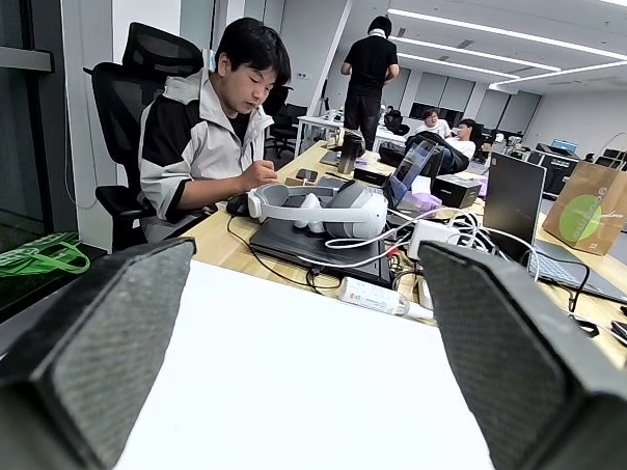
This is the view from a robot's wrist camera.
Q1. In this photo, does pixel [101, 104] lie less than 220 cm from the point the shot was taken from?
A1. Yes.

Q2. What distance is pixel [82, 40] from the camera at? (in cm) Leave out the unit.
A2. 117.2

Q3. How far away from the viewer does pixel [451, 274] sit? (in cm) Leave out the unit.
A3. 8.0

Q4. What's the spatial distance between pixel [451, 274] and pixel [362, 426]? (in cm) Leave out the unit.
A4. 27.6

Q5. What's the distance to pixel [532, 181] from the camera position? (in cm) Leave out the unit.
A5. 72.6

Q6. For this photo, is pixel [127, 427] or pixel [213, 347] closer to the camera?
A6. pixel [127, 427]

Q7. Check whether the distance from the camera to pixel [362, 426] exceeds 50 cm.
A7. No.

